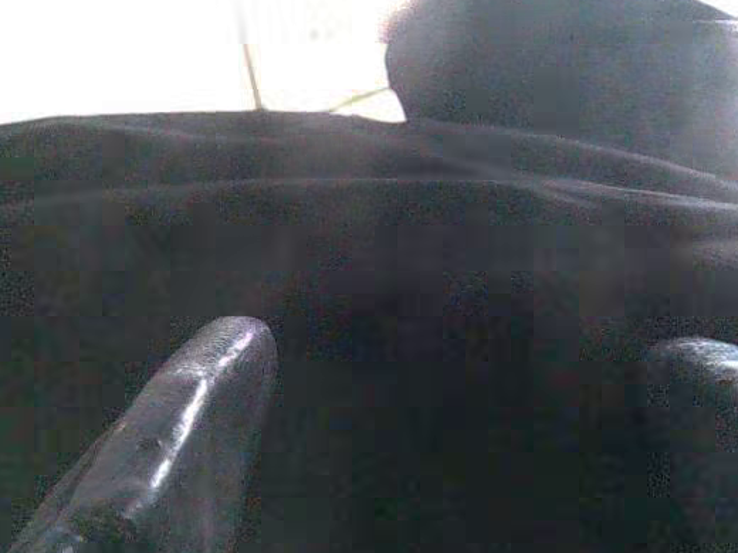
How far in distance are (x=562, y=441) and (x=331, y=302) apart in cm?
5.1

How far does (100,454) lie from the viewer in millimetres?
62

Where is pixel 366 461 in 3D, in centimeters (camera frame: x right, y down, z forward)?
(0.0, 3.0, 9.5)

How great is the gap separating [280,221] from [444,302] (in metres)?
0.044

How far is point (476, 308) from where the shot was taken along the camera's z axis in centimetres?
10.9

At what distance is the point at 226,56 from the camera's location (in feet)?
3.523

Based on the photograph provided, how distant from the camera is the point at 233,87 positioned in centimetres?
109.4

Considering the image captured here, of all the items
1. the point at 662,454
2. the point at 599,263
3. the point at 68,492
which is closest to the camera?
the point at 68,492

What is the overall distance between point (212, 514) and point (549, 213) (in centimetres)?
8.5

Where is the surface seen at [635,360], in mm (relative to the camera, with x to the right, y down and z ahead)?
(45, 14, 96)

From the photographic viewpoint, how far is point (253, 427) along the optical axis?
8.7 cm

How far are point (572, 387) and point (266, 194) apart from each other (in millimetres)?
82

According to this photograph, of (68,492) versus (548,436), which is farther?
(548,436)

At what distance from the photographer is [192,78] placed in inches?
39.23

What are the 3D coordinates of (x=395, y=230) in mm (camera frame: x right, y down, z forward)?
(6, -9, 124)

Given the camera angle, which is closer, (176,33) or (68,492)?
(68,492)

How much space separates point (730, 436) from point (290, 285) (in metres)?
0.082

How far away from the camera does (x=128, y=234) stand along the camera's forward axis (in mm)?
138

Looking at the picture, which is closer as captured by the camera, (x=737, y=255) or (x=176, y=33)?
(x=737, y=255)

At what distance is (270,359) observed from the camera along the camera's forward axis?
0.093m

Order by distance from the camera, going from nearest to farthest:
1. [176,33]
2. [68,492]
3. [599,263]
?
[68,492] < [599,263] < [176,33]

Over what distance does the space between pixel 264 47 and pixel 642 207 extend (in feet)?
3.800

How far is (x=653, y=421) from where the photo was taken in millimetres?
87
